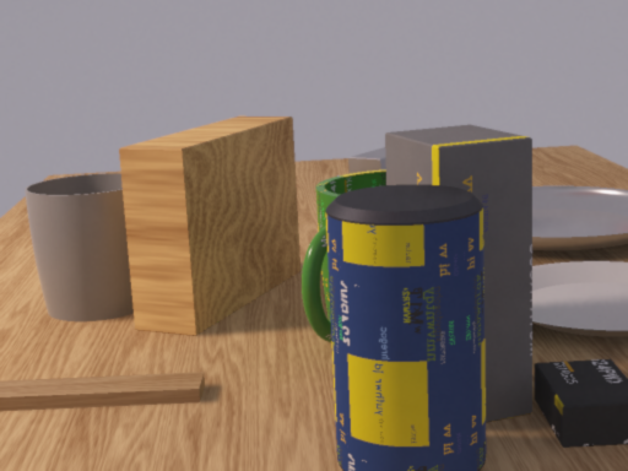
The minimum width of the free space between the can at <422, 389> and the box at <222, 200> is 7.7 in.
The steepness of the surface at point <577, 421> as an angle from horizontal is 90 degrees.
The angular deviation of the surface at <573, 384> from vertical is 90 degrees.
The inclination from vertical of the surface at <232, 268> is 0 degrees.
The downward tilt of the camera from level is 13 degrees.
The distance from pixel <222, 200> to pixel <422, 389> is 11.5 in.
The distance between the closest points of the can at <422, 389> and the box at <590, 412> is 1.5 in.
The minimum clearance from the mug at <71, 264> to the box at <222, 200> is 0.6 in.
